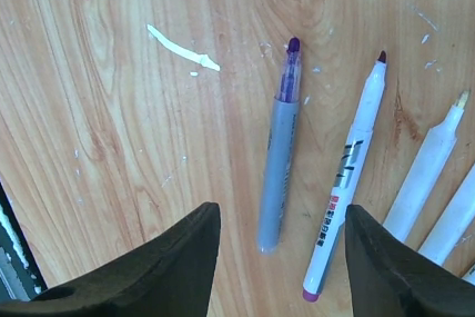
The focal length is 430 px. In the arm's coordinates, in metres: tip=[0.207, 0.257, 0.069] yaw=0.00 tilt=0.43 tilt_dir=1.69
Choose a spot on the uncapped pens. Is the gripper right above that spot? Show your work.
Uncapped pens: at (347, 171)
Going straight down, the gripper lands at: (290, 158)
Offset right in the image ≈ 0.026 m
Offset up in the image ≈ -0.006 m
Image right, in the arm's axes = (cos(yaw), sin(yaw)) = (cos(0.00), sin(0.00)) = (1.000, 0.000)
Image up, in the arm's axes = (-sin(yaw), cos(yaw)) = (0.000, 1.000)
Move = offset right × image right + offset up × image up = 0.026 × (1.000, 0.000) + (-0.006) × (0.000, 1.000) = (0.026, -0.006) m
New position = tip + move = (0.207, 0.257) + (0.026, -0.006) = (0.233, 0.251) m
Distance to move = √(0.026² + (-0.006)²) = 0.027 m
Lined up (within 0.02 m)? 0.027 ≥ 0.02, so no
